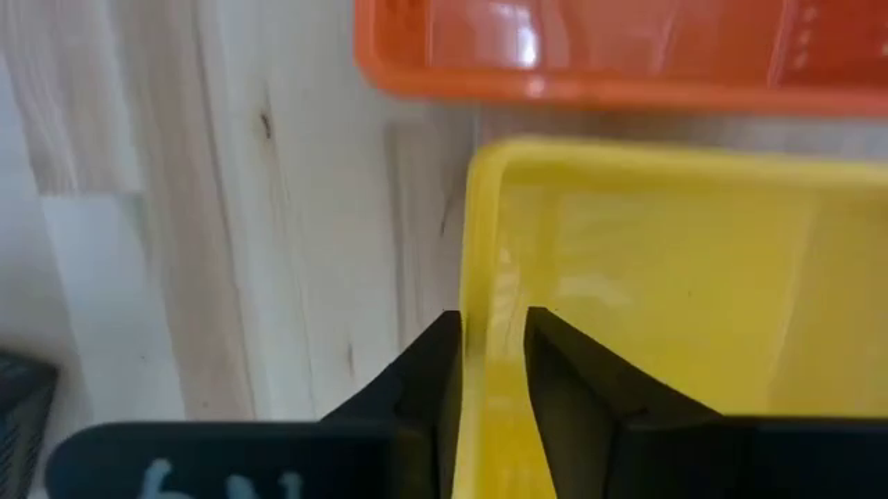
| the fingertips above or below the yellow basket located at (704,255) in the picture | Below. |
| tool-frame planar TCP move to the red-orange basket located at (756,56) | 121mm right; 68mm up. |
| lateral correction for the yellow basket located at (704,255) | Right. |
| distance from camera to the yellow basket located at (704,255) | 187mm. |
